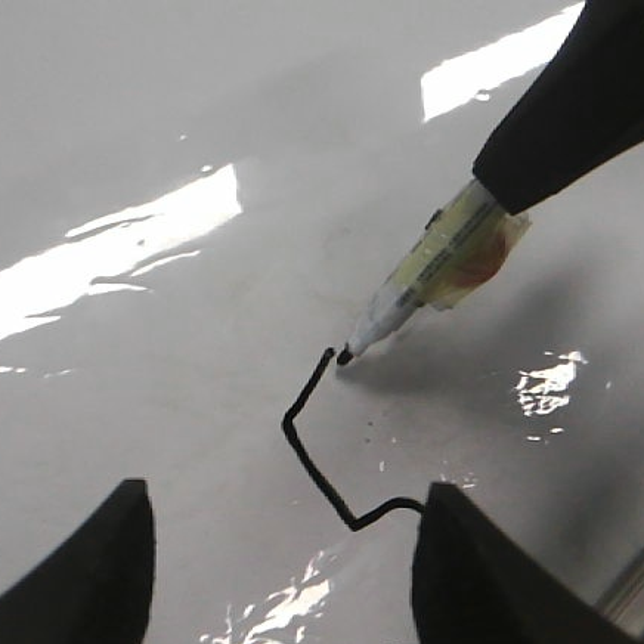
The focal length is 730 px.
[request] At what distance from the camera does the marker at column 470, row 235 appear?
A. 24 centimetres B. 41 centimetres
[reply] A
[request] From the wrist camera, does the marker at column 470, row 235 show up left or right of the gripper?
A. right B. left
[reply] A
